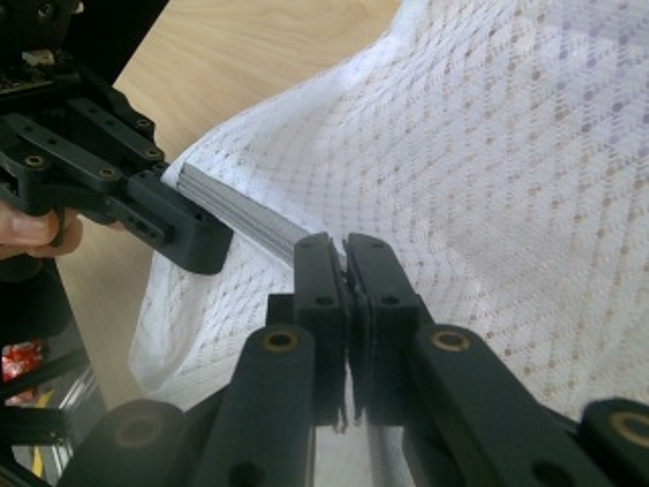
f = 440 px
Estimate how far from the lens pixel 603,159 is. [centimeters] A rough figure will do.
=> around 13 cm
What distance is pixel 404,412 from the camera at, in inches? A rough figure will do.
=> around 3 in
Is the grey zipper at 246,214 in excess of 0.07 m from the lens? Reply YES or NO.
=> YES
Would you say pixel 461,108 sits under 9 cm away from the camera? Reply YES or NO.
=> NO
